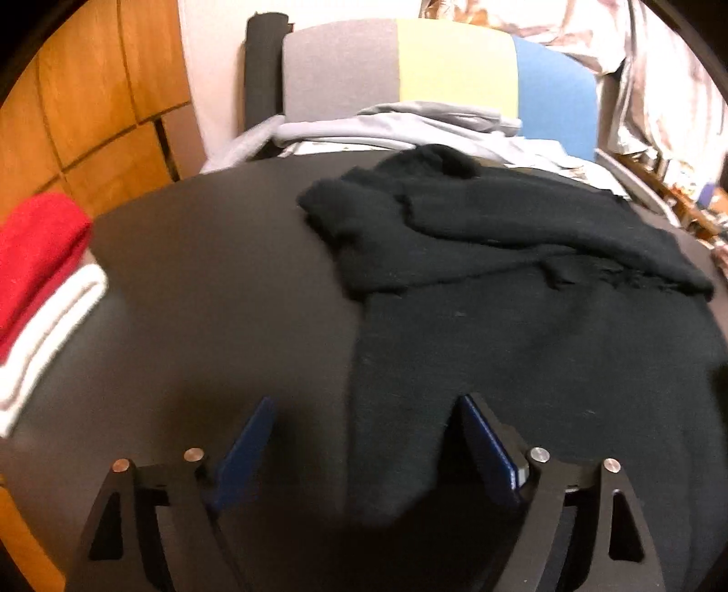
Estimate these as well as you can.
Q1. How far away from the viewer does the surface at (266, 406) sit?
A) 10.7 centimetres
B) 18.6 centimetres
C) 32.2 centimetres
D) 6.2 centimetres
A1. A

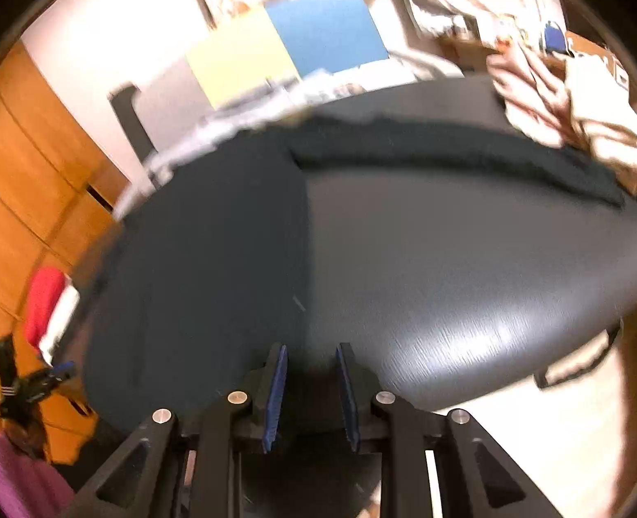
Q2. How far away from the viewer does the surface at (307, 242) sit?
A) 58.6 centimetres
B) 35.8 centimetres
C) 21.9 centimetres
A2. C

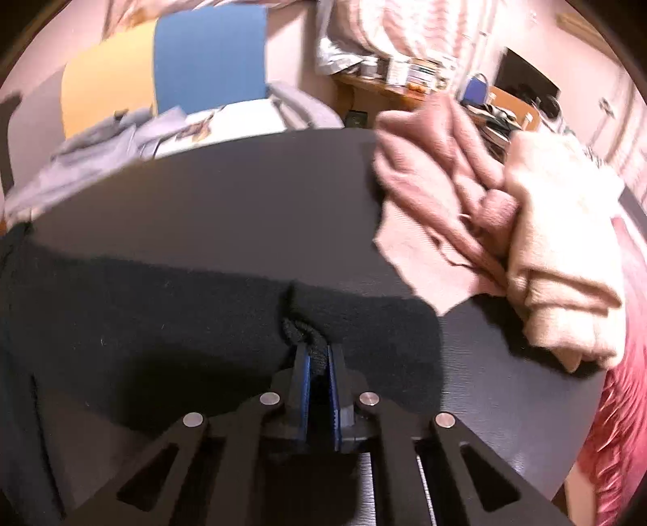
Q3. How far away from the viewer does the surface at (225, 215) sit?
A) 20.0 centimetres
B) 34.9 centimetres
C) 60.7 centimetres
D) 105.7 centimetres
A3. A

